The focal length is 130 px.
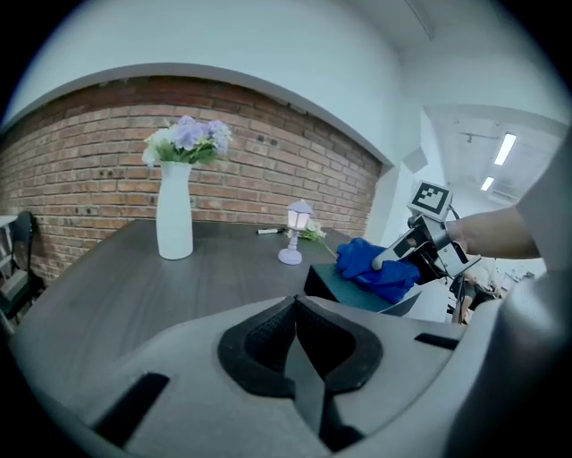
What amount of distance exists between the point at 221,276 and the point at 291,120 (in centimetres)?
79.9

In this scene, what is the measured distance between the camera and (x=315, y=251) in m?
0.52

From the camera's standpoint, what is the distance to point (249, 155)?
0.59 m

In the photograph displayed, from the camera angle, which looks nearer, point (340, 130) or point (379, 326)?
point (379, 326)

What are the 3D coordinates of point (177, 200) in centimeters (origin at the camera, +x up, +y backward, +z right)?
(6.8, -26.1, -26.3)

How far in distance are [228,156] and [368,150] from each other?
1.01 meters

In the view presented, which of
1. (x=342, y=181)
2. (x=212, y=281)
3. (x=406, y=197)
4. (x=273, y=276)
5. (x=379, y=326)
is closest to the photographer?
(x=379, y=326)

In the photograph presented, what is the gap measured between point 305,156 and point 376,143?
58.0 cm

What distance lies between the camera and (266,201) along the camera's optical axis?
28.06 inches

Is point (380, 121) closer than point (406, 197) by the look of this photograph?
Yes

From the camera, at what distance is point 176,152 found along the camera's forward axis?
0.694 ft

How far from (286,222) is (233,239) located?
38.7 cm

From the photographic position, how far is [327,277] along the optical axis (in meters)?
0.24

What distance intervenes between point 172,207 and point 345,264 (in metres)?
0.40

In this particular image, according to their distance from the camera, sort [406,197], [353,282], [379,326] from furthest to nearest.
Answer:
1. [406,197]
2. [353,282]
3. [379,326]

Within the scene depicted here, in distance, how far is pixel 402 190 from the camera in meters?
1.06

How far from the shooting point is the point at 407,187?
1100 mm

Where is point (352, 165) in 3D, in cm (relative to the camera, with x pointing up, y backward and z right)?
(48.5, -91.7, 47.7)

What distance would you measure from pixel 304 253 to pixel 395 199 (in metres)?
1.12

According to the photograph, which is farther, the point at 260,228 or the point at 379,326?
the point at 260,228

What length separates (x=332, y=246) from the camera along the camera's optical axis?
61.6 cm

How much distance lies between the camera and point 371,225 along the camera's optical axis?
3.951ft

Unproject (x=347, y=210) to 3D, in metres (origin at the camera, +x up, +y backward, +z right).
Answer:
(0.154, -1.037, 0.464)
